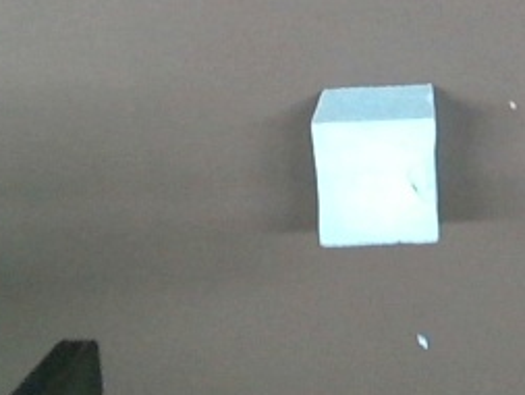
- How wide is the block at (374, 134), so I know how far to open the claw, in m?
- ~0.055 meters
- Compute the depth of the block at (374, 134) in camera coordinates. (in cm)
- ~37.1 centimeters
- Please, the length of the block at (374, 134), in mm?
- ~78 millimeters
